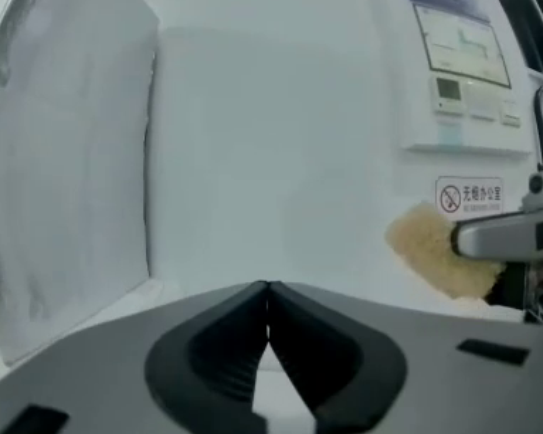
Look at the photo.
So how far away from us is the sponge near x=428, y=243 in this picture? 14.5cm
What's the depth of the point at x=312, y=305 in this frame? 8.8cm
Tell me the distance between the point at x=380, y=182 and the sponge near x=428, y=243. 32.9cm
